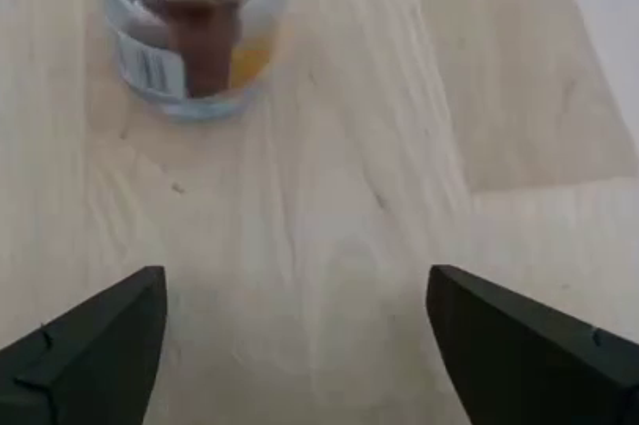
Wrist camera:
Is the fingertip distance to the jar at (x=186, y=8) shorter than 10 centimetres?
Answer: Yes
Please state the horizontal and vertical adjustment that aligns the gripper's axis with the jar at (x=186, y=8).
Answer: Left: 2.2 centimetres, up: 5.5 centimetres
